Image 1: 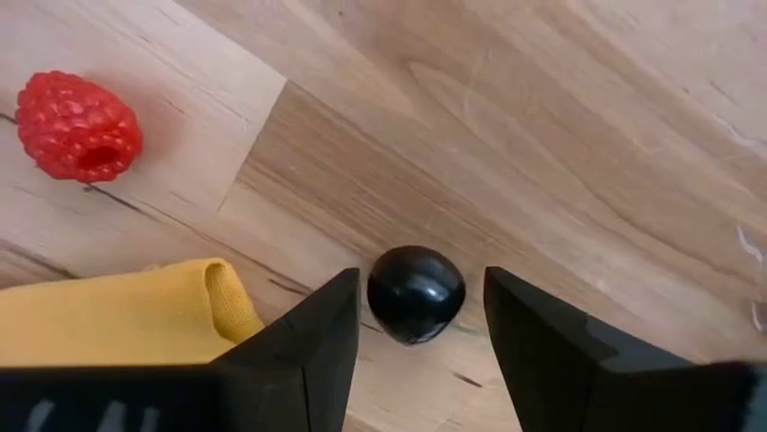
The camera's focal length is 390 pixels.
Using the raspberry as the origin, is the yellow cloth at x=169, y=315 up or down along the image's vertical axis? Down
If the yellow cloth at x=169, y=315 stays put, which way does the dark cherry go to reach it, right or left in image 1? Left
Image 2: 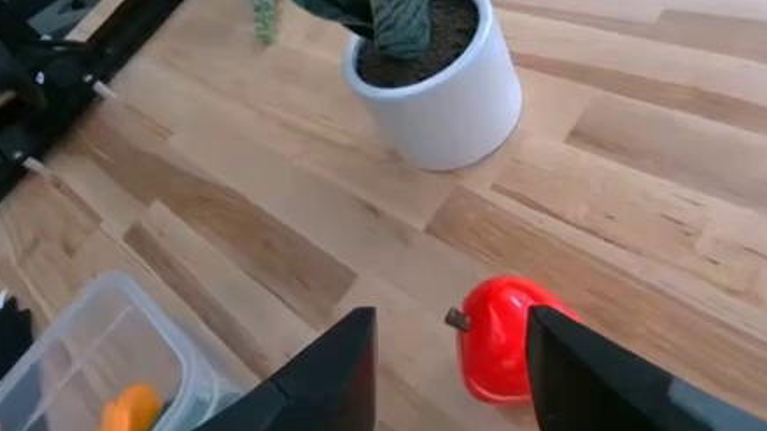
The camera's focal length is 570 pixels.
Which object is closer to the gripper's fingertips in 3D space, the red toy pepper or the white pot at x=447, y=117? The red toy pepper
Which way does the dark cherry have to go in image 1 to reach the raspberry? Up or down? Up
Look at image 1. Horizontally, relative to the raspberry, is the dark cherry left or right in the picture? Right
